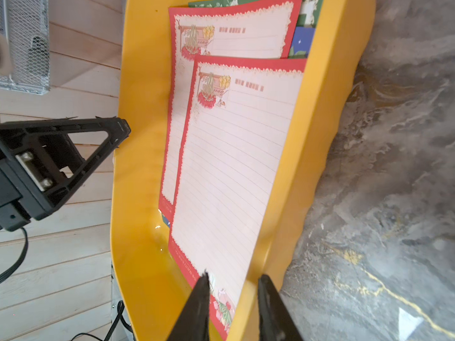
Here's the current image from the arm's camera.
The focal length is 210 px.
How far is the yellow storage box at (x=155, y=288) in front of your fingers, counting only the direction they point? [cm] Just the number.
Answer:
12.1
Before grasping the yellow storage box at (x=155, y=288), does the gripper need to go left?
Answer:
Yes
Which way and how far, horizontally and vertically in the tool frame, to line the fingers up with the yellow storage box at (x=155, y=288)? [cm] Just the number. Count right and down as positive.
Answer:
(-10.7, 17.1)
